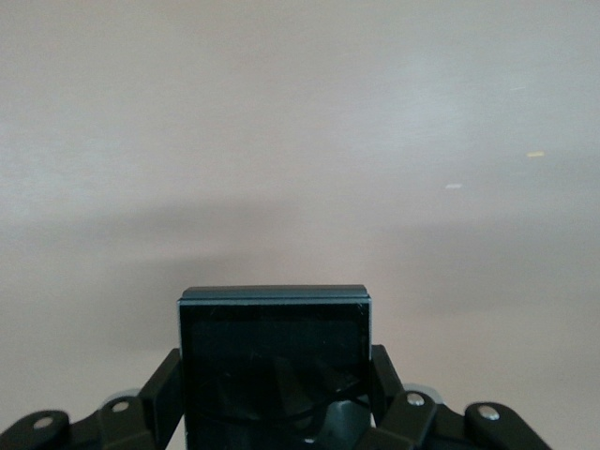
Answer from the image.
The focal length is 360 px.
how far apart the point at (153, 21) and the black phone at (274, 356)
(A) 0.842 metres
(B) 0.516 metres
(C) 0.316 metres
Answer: C
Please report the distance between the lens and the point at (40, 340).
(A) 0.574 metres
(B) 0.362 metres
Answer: B
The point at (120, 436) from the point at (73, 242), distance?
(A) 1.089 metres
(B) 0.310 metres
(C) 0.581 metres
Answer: B
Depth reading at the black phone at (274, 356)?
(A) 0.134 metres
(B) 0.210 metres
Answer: A
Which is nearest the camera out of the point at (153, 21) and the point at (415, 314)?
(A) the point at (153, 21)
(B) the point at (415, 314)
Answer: A
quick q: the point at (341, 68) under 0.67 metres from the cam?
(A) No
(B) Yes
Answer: B
